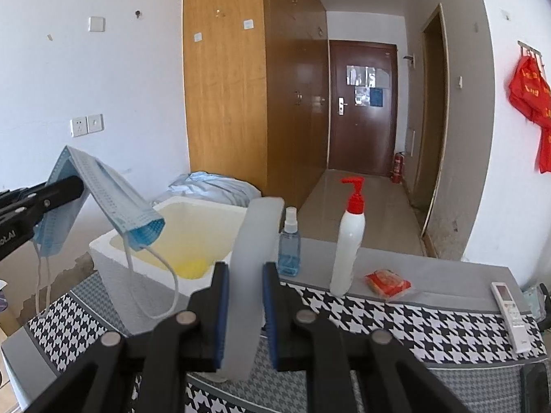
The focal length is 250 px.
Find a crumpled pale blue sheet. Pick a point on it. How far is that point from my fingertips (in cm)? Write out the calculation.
Where the fingertips would meet: at (246, 273), depth ≈ 12.9 cm
Crumpled pale blue sheet: at (212, 182), depth ≈ 157.2 cm
Forward = object depth - fingertip depth = 157.2 - 12.9 = 144.3 cm
Right of the fingertips ≈ -20.7 cm
Down from the fingertips ≈ -17.5 cm
Straight-line distance = √(forward² + right² + down²) = √(144.3² + (-20.7)² + (-17.5)²) = 146.8 cm
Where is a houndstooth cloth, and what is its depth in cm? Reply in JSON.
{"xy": [387, 319], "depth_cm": 31.8}
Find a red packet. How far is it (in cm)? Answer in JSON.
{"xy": [387, 281], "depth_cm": 36.9}
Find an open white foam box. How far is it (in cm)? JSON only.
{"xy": [114, 254], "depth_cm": 23.9}
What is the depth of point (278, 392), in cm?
23.6
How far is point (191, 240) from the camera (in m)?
0.379
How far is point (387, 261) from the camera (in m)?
0.453
